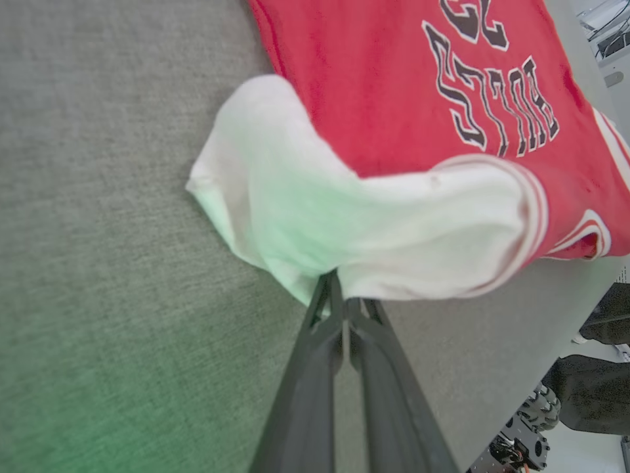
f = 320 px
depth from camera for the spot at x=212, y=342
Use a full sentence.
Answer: The estimated depth of the spot at x=212, y=342 from the camera is 0.106 m.
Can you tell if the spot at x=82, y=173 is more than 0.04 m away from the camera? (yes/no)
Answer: yes
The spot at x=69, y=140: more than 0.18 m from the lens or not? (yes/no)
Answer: no
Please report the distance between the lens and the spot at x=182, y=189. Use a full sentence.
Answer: From the look of it, the spot at x=182, y=189 is 0.106 m from the camera.
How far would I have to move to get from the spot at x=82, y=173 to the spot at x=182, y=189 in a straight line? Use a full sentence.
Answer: A straight line from the spot at x=82, y=173 to the spot at x=182, y=189 would be 0.026 m long.
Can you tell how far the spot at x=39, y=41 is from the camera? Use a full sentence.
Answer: From the viewpoint of this photo, the spot at x=39, y=41 is 0.097 m away.
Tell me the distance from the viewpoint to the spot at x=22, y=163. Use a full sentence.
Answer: Looking through the camera, the spot at x=22, y=163 is about 0.091 m away.
